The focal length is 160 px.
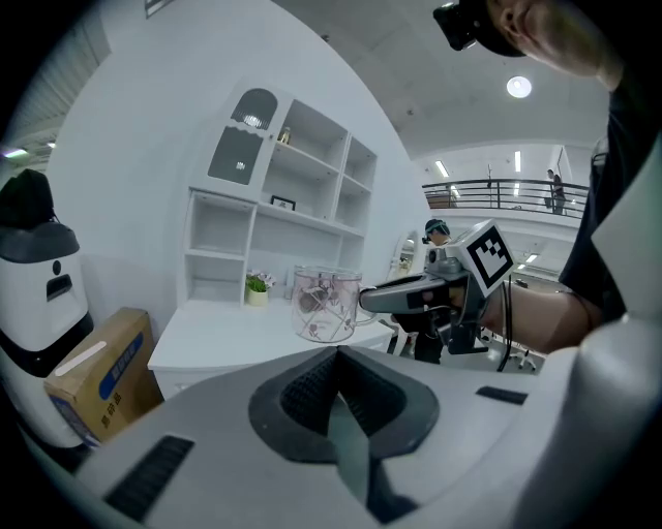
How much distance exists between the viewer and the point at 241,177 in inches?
21.90

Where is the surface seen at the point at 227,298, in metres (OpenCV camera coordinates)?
(-0.571, 0.176, 0.736)

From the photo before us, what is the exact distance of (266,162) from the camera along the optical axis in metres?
0.597

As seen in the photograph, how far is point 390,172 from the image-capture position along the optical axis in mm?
1423

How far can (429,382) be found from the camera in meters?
0.054

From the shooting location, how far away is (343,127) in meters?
0.789

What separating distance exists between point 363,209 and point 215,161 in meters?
0.906

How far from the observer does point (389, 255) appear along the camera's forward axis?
166.0cm

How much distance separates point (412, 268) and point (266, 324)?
1901 millimetres

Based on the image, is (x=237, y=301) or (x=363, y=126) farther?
(x=363, y=126)

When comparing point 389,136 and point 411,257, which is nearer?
point 389,136

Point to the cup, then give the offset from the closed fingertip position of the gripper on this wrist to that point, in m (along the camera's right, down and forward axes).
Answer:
(325, 303), offset (-0.017, -0.012, 0.056)

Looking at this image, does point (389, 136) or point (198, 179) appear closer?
point (198, 179)

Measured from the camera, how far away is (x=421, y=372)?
64 millimetres

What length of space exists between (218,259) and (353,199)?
38.87 inches

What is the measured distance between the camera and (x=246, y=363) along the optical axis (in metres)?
0.369

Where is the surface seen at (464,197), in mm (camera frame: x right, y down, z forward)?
(3825, -1975, 3528)

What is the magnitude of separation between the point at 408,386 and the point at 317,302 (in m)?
0.123
